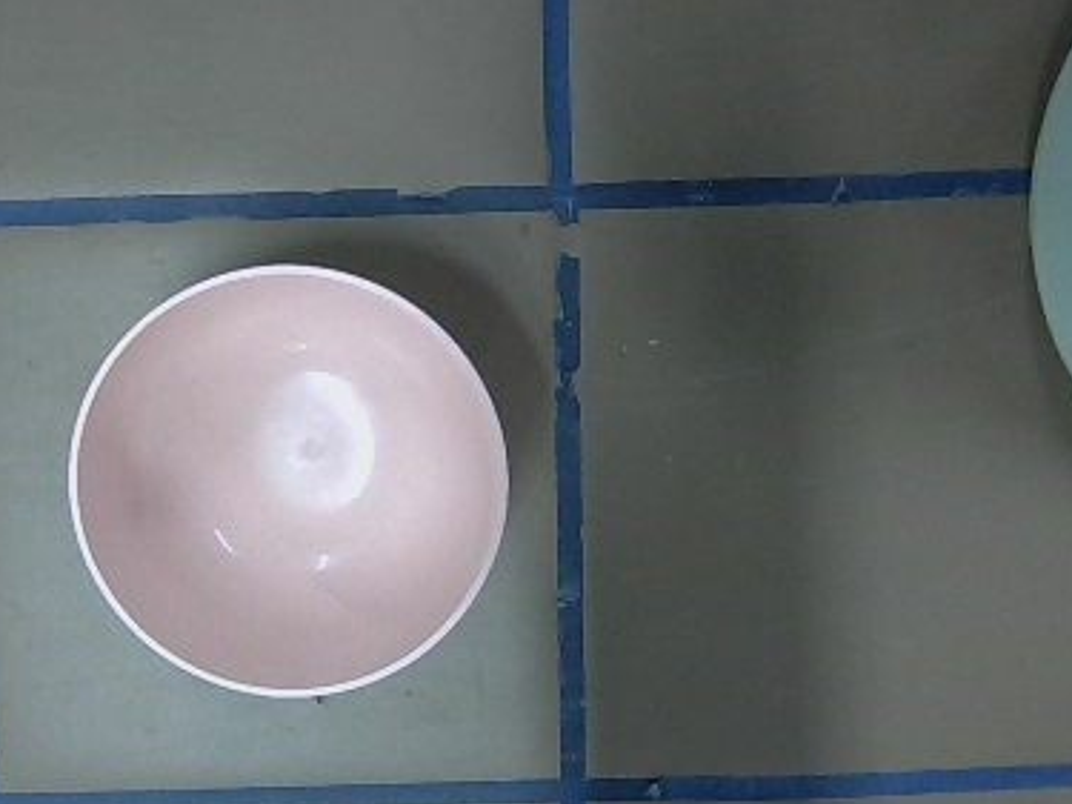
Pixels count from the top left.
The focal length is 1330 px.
How far back from the lens is the bowl at <287, 456> (cm)? Just the number. 51.3
Looking at the bowl at <287, 456>, how wide is it (cm)? Just the number. 15.5
